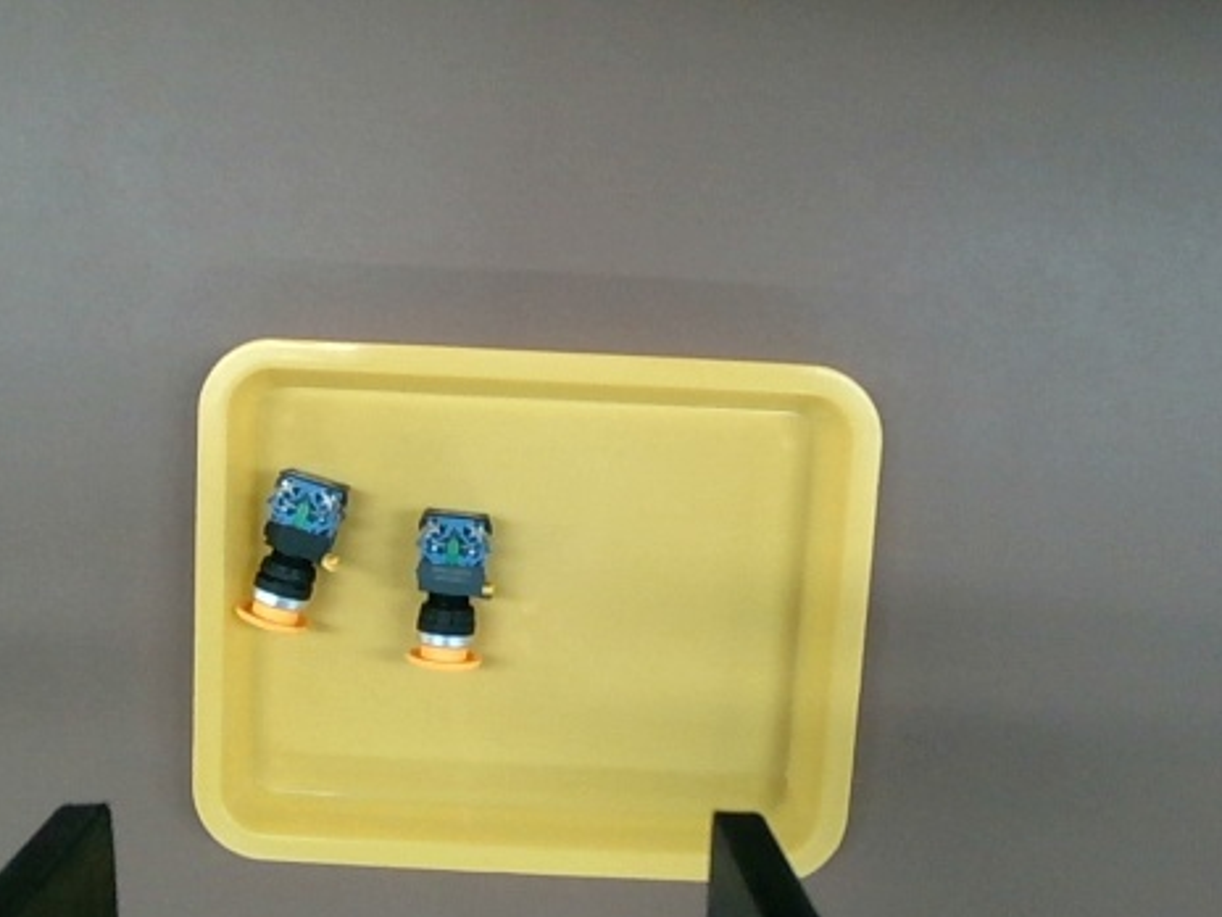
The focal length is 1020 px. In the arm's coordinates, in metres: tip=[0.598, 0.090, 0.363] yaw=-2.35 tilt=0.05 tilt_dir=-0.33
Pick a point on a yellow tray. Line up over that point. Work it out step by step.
Yellow tray: at (680, 507)
Going straight down, the gripper lands at: (477, 537)
Error right in the picture ≈ 0.104 m
Error up in the picture ≈ 0.010 m
Picture right, in the arm's axes = (cos(yaw), sin(yaw)) = (cos(-2.35), sin(-2.35)) = (-0.703, -0.711)
Picture up, in the arm's axes = (-sin(yaw), cos(yaw)) = (0.711, -0.703)
Move = error right · picture right + error up · picture up = 0.104 · (-0.703, -0.711) + 0.010 · (0.711, -0.703) = (-0.066, -0.081) m
New position = tip + move = (0.598, 0.090) + (-0.066, -0.081) = (0.532, 0.009) m
Distance to move = √((-0.066)² + (-0.081)²) = 0.104 m
Lined up already (within 0.02 m)? 0.104 ≥ 0.02, so no
